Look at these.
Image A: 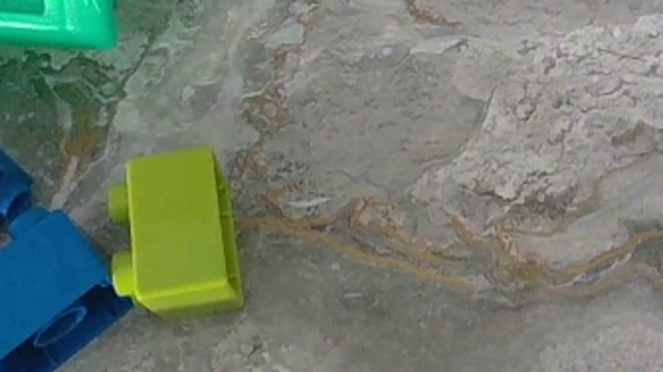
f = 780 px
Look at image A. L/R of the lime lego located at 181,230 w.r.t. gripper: left
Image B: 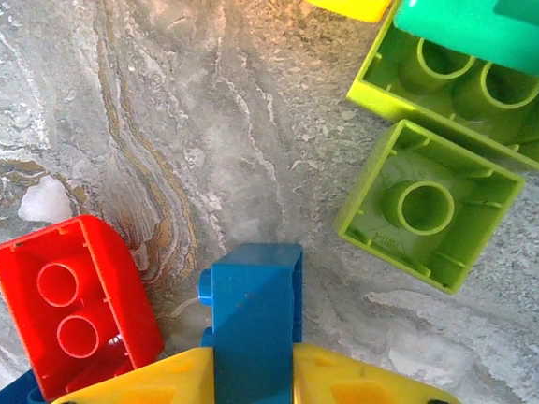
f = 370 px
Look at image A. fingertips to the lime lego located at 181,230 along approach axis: 0.066 m
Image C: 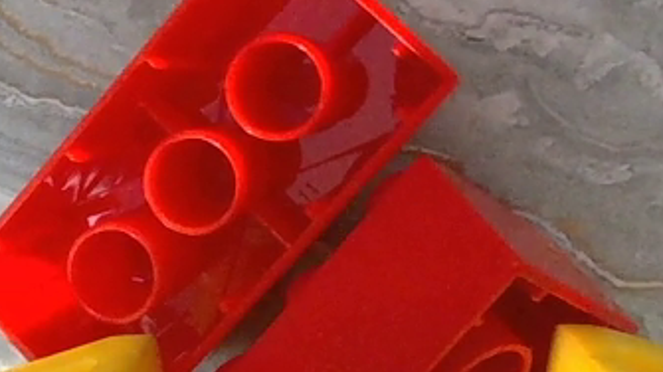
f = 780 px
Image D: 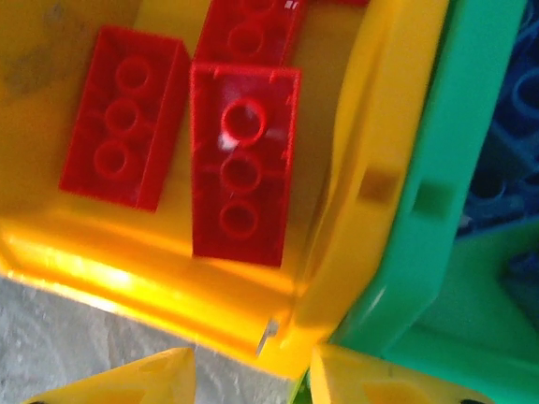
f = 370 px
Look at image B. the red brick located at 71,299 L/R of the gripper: left
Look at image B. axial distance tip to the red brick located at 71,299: 0.014 m
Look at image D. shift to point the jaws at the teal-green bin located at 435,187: right: 0.033 m / up: 0.050 m
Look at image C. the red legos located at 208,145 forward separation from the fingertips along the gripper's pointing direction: 0.016 m
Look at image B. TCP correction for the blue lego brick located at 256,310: right: 0.001 m / up: 0.018 m
